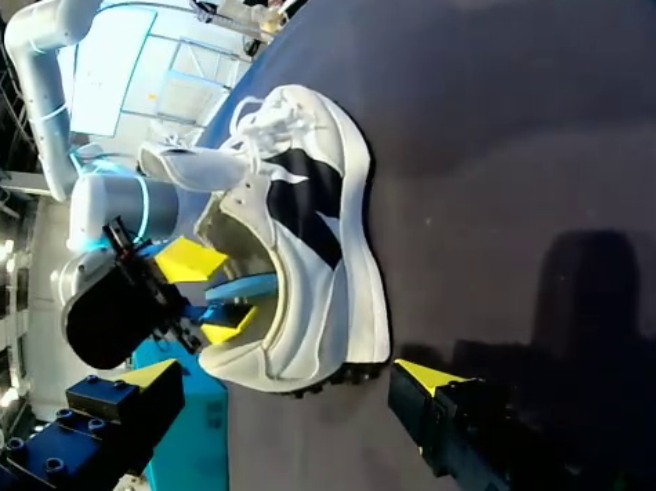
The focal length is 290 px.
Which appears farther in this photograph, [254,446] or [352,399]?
[254,446]

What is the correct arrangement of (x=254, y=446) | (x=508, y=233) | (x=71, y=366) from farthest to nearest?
1. (x=71, y=366)
2. (x=254, y=446)
3. (x=508, y=233)

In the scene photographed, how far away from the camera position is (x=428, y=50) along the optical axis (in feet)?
0.64

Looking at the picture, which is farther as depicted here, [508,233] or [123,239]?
[123,239]

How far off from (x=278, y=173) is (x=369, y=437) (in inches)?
8.22

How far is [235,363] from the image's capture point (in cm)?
15.5

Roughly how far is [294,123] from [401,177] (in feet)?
0.30

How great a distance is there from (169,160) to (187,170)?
13 mm

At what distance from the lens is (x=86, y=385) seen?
0.177ft

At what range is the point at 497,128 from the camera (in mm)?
152

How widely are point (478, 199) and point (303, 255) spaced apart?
0.12m

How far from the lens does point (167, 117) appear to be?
3403 millimetres

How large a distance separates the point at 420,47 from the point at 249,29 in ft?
9.43

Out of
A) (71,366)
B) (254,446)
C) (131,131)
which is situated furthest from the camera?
(71,366)

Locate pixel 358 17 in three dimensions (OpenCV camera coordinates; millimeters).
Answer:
(47, -272, 270)

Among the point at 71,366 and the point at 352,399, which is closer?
the point at 352,399

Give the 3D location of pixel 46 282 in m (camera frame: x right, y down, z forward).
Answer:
(-6.445, 0.805, 4.351)

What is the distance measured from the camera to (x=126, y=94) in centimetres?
147.1

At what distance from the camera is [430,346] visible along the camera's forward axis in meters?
0.17

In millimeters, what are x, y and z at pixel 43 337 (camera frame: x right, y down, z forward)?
(-6425, 2105, 4024)

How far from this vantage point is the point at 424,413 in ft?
0.24

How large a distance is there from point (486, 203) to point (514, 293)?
0.180 ft

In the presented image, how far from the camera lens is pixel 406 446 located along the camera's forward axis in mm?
166
